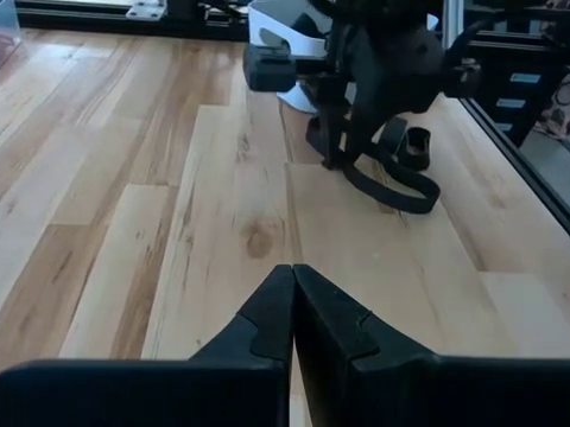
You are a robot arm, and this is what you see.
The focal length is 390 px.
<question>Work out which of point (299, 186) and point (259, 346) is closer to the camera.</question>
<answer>Point (259, 346).</answer>
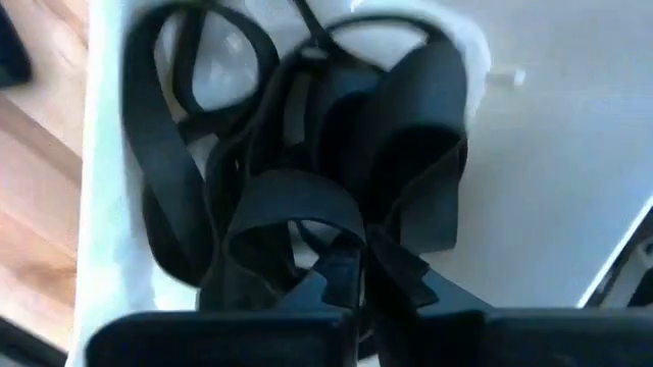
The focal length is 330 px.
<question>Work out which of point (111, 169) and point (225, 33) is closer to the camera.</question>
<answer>Point (111, 169).</answer>
